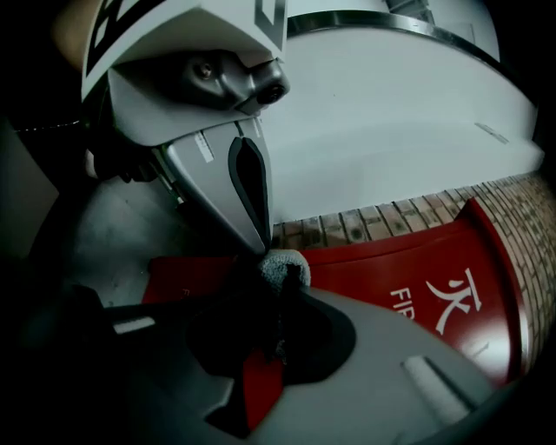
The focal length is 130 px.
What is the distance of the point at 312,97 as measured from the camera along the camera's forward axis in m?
0.234

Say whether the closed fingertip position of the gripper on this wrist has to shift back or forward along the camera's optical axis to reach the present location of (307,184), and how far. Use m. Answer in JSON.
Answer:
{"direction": "forward", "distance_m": 0.226}

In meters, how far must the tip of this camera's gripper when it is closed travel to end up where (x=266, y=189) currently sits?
0.081

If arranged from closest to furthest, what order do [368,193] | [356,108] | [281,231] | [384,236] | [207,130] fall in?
[207,130]
[356,108]
[384,236]
[368,193]
[281,231]

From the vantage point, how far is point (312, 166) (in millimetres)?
297

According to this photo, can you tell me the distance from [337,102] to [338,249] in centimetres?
32.6

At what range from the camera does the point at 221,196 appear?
77 mm

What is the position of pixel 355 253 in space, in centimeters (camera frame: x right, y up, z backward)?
(7.8, -3.5, -11.5)

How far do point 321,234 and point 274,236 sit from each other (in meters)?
0.144

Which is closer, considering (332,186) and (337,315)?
(337,315)

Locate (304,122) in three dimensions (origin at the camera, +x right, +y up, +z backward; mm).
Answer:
(66, 224, -266)

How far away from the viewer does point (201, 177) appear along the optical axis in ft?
0.202

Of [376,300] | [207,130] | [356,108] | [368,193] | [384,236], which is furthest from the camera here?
[368,193]

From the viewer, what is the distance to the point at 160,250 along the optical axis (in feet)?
0.891

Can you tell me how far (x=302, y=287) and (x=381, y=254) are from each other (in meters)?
0.088

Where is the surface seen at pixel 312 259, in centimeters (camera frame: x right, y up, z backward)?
(3.7, -4.3, -12.9)

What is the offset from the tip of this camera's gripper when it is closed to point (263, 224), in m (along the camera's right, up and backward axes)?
(-0.005, 0.046, -0.016)

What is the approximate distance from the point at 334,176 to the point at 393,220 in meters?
0.212

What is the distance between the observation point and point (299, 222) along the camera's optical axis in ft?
1.376

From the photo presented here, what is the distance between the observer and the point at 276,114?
0.269m

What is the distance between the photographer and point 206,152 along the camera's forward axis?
6.3 centimetres

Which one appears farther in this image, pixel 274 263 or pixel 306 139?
pixel 306 139

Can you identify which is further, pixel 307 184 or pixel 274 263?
pixel 307 184

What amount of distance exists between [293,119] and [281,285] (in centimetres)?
33.5

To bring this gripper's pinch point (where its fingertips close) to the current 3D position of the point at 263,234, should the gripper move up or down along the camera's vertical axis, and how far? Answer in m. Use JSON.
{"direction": "up", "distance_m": 0.038}

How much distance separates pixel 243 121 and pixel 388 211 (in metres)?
0.428

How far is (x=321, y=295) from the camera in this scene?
62mm
